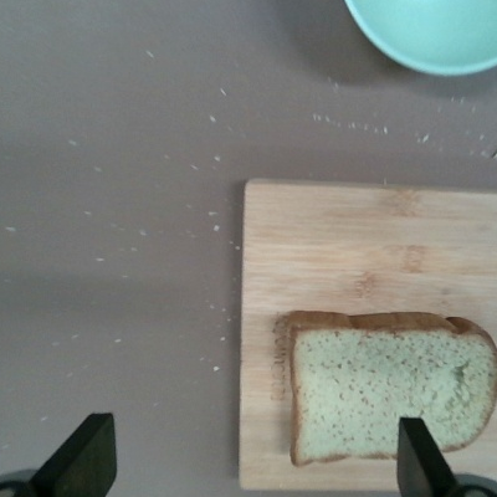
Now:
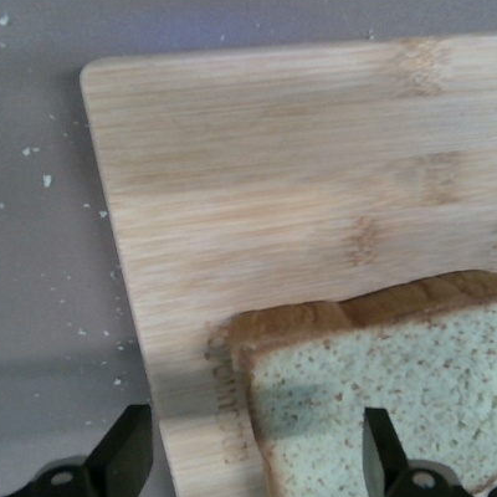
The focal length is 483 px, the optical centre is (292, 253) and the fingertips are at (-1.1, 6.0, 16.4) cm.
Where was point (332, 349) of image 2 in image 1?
[339, 337]
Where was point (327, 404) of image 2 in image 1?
[332, 368]
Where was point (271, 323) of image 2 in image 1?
[310, 317]
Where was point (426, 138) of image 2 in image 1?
[405, 237]
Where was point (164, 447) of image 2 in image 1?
[240, 380]
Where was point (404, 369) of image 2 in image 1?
[378, 359]
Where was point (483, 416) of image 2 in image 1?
[426, 403]
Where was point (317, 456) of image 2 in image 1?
[323, 400]
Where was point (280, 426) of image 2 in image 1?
[305, 375]
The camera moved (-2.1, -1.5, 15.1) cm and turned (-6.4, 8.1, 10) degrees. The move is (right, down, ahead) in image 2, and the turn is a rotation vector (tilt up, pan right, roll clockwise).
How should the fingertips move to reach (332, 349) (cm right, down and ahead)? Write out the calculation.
Same point in image 1: (339, 337)
Lens distortion: small
With the camera's turn undone = (339, 337) rotated by (6.4, -8.1, -10) degrees = (280, 279)
Disparity in y = 279 − 349 = -70 px
Pixels from centre = 279 − 253 = 26 px
Depth = (focal length × move down − pixels from centre × move ahead) ÷ disparity = (483 × (-1.5) − 26 × 15.1) ÷ (-70) = (-724.5 − 392.6) ÷ (-70) = -1117.1 ÷ (-70) = 16.0 cm
Right of the camera = (x − centre x) × depth ÷ focal length = (332 − 292) × 16.0 ÷ 483 = 1.3 cm
Down from the camera = (y − centre y) × depth ÷ focal length = (349 − 253) × 16.0 ÷ 483 = 3.2 cm
Offset = (right, down, depth) − fingertips = (1.3, 3.2, 16.0) − (-1.1, 6.0, 16.4) = (2.4, -2.8, -0.4) cm
Would the fingertips close on that exact spot? no
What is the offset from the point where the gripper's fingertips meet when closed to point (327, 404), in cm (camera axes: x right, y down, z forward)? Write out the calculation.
Same point in image 1: (332, 368)
Lens distortion: small
With the camera's turn undone = (332, 368) rotated by (6.4, -8.1, -10) degrees = (278, 310)
Disparity in y = 310 − 404 = -94 px
Pixels from centre = 310 − 253 = 57 px
Depth = (focal length × move down − pixels from centre × move ahead) ÷ disparity = (483 × (-1.5) − 57 × 15.1) ÷ (-94) = (-724.5 − 860.7) ÷ (-94) = -1585.2 ÷ (-94) = 16.9 cm
Right of the camera = (x − centre x) × depth ÷ focal length = (327 − 292) × 16.9 ÷ 483 = 1.2 cm
Down from the camera = (y − centre y) × depth ÷ focal length = (404 − 253) × 16.9 ÷ 483 = 5.3 cm
Offset = (right, down, depth) − fingertips = (1.2, 5.3, 16.9) − (-1.1, 6.0, 16.4) = (2.3, -0.7, 0.5) cm
Would the fingertips close on that exact spot? maybe
